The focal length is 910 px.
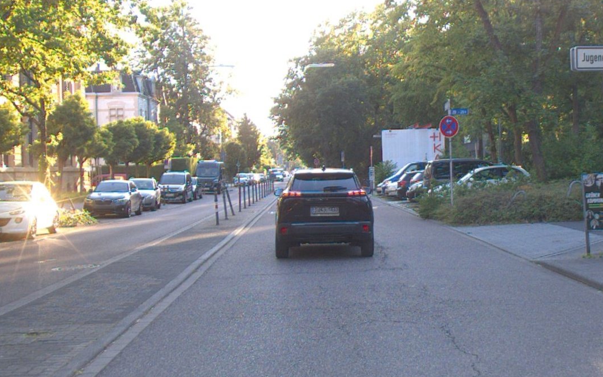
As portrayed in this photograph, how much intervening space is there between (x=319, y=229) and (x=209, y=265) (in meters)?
1.90

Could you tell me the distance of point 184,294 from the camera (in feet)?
39.1

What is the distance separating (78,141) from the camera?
182 feet

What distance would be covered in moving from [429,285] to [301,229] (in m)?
3.74

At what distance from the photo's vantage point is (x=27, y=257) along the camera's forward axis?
19285mm

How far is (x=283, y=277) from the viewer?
13396 millimetres

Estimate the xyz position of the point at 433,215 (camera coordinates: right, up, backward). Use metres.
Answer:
(4.08, -0.82, -28.00)

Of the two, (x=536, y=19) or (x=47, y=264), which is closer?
(x=47, y=264)

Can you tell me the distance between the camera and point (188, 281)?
13396 millimetres

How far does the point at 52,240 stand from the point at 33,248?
2.24 metres

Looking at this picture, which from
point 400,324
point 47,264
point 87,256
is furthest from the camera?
point 87,256

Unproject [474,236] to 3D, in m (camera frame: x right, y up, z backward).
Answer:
(3.92, -1.04, -20.44)

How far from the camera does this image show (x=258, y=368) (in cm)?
722

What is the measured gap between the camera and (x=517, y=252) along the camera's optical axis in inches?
644

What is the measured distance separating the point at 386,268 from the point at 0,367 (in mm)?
7779

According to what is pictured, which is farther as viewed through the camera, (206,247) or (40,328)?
(206,247)

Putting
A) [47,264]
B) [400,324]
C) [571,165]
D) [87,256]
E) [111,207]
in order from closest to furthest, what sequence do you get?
[400,324]
[47,264]
[87,256]
[571,165]
[111,207]

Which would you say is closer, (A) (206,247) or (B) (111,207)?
(A) (206,247)

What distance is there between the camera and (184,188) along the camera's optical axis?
5530cm

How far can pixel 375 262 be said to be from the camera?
15336 mm

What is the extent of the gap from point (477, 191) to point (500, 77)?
3754 millimetres

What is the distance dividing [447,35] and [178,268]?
2472 centimetres

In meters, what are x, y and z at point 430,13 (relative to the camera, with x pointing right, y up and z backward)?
(5.11, 6.60, -35.71)
